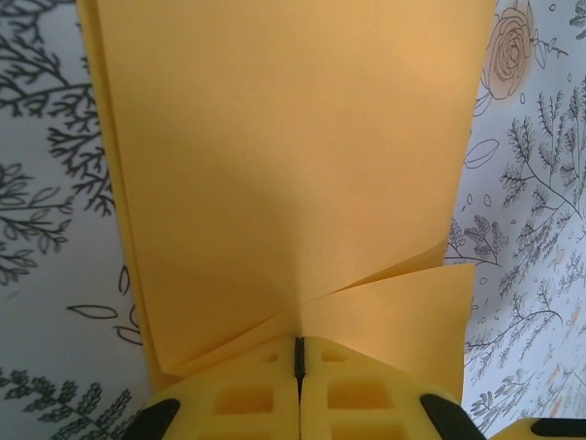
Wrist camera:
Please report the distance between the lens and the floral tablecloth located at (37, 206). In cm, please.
The camera is 5.3 centimeters from the floral tablecloth located at (37, 206).

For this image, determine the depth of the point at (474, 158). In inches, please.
The point at (474, 158) sits about 4.8 inches away.

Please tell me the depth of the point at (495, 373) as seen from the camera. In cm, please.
It's 19.6 centimeters away.

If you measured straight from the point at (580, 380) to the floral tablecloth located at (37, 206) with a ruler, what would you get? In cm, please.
45.3 centimeters

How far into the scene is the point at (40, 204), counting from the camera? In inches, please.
Looks like 2.1 inches.

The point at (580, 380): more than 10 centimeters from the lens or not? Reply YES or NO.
YES

